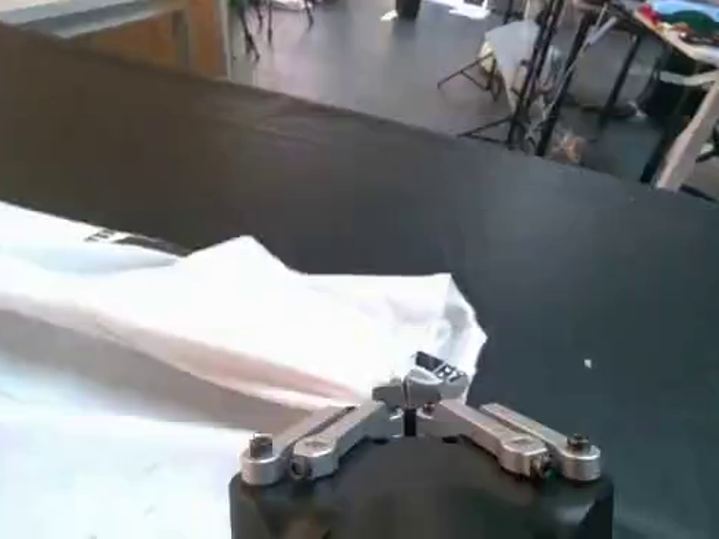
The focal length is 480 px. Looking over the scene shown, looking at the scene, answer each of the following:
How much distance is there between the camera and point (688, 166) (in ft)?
4.81

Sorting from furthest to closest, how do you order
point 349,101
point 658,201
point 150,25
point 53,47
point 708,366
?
point 349,101
point 150,25
point 53,47
point 658,201
point 708,366

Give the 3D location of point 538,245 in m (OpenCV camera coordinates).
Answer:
(0.159, -0.021, 0.417)

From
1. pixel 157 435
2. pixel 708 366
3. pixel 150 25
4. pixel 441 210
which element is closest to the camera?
pixel 157 435

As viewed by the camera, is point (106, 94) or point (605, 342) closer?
point (605, 342)

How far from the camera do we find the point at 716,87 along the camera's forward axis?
129.6 cm

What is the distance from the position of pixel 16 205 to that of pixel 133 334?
0.693 feet

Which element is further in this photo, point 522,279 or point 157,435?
point 522,279

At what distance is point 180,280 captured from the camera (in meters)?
0.28

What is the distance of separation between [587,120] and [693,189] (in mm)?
938

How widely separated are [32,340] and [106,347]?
40 mm

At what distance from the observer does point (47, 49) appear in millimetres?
650

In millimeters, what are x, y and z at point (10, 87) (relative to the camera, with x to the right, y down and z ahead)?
(-386, -202, 545)

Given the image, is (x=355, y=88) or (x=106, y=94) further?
(x=355, y=88)

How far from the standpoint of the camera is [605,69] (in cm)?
386.3

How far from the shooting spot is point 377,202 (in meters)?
0.44

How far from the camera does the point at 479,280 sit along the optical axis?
14.60 inches

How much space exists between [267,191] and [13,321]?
0.706 ft

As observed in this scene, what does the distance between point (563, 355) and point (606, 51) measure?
16.150 ft

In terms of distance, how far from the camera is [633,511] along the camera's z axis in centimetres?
23.6

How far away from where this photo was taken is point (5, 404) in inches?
9.60

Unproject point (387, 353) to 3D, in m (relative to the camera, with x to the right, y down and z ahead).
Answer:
(0.013, 0.039, 0.222)

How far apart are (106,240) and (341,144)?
27.1cm
